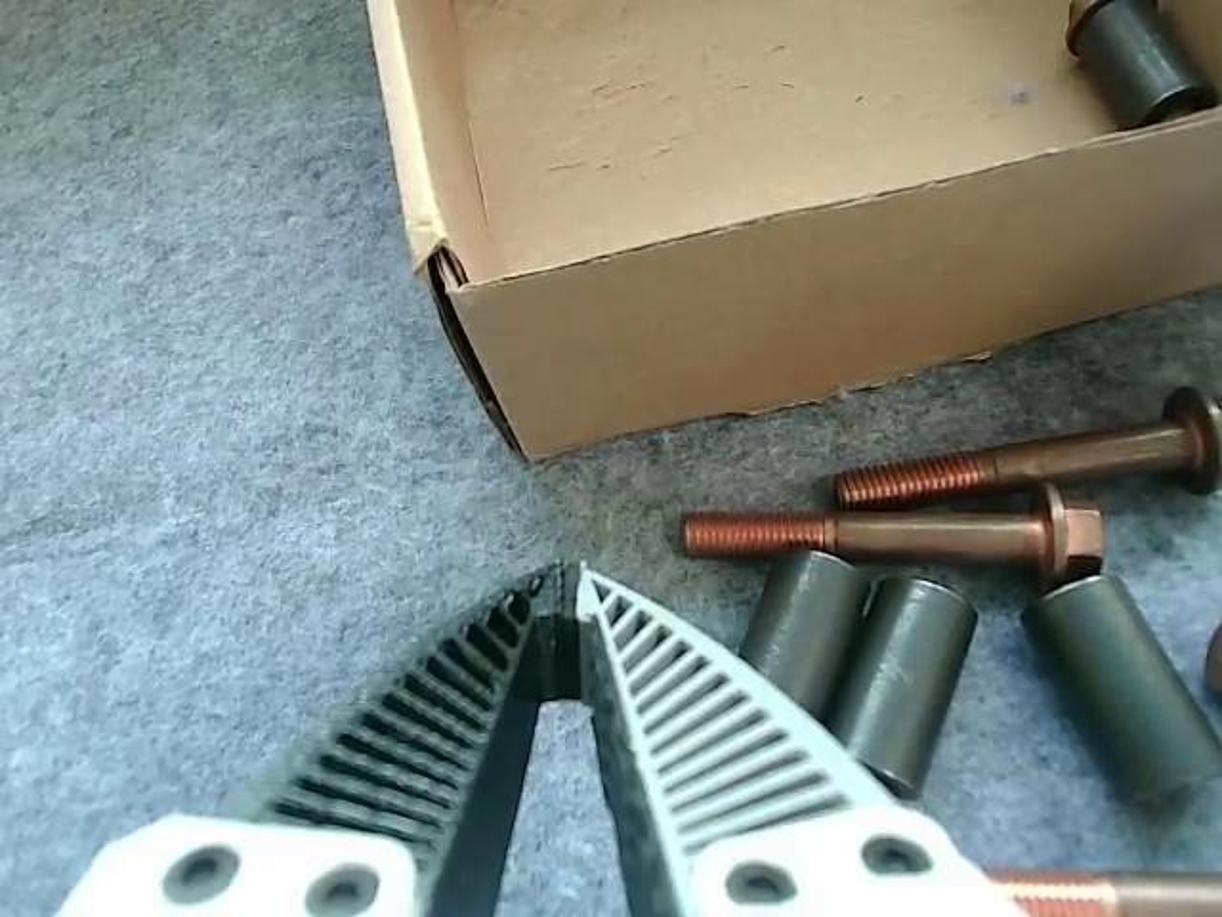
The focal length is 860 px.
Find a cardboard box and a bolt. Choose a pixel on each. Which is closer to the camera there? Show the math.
Cardboard box: at (684, 209), depth ≈ 21.1 cm
Bolt: at (1054, 539), depth ≈ 14.5 cm
Compare the depths: 14.5 < 21.1
Closer: bolt
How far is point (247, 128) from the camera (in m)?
0.256
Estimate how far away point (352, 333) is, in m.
0.211
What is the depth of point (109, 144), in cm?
26.2
